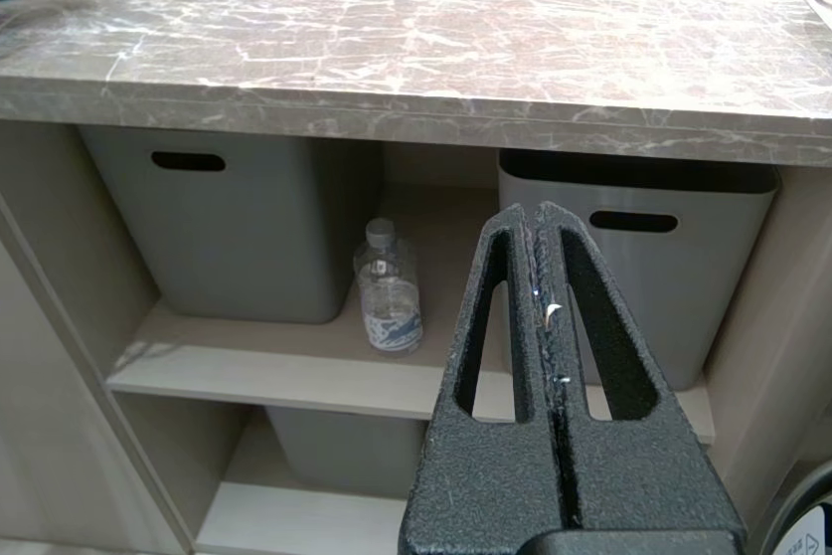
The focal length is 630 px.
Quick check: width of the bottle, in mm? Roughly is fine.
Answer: 66 millimetres
